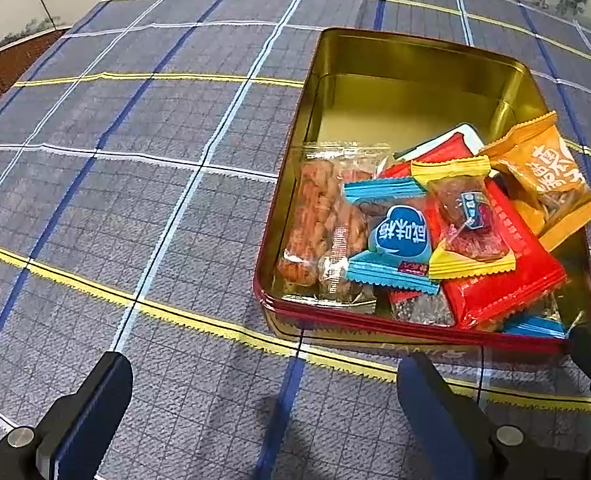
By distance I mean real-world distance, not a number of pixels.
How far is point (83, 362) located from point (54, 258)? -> 85mm
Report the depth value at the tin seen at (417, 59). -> 287mm
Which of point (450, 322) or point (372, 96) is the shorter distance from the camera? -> point (450, 322)
